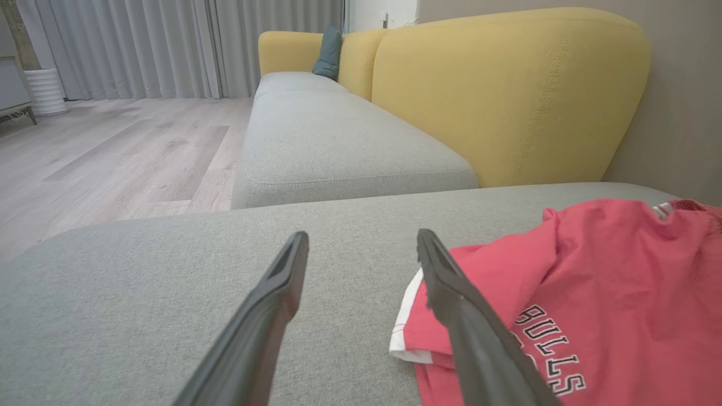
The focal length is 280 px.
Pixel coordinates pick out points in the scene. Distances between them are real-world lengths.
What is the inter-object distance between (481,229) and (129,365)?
0.345 meters

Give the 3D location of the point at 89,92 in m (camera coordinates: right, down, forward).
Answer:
(-2.938, -1.338, 2.826)

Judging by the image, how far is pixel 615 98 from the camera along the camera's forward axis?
0.559 metres

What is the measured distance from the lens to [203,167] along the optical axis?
4.607ft

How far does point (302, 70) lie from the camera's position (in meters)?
2.465

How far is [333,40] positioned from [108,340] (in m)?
2.364

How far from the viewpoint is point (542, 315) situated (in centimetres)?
19.4

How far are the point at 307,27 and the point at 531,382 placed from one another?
3.837m

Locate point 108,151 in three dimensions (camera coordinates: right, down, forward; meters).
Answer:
(-1.469, -0.374, 1.548)

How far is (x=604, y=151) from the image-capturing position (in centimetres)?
63.5

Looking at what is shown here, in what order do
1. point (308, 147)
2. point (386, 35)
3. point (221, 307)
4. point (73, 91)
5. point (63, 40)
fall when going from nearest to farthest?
1. point (221, 307)
2. point (308, 147)
3. point (386, 35)
4. point (63, 40)
5. point (73, 91)

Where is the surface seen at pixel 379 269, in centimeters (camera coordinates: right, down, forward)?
(1.8, 5.1, 26.3)

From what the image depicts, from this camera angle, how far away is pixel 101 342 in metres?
0.190

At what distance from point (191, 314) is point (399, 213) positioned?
9.95 inches

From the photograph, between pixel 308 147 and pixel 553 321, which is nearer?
pixel 553 321

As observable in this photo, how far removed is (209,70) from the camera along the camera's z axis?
9.871ft

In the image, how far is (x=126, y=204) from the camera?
1.062m

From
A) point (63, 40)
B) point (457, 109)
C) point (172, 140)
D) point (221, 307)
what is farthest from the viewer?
point (63, 40)

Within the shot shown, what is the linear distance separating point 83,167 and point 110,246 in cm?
158.8

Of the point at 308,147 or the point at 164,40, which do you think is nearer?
the point at 308,147

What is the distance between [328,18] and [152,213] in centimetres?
314.1

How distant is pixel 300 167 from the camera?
1.853ft

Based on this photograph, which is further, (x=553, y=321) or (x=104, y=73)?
(x=104, y=73)
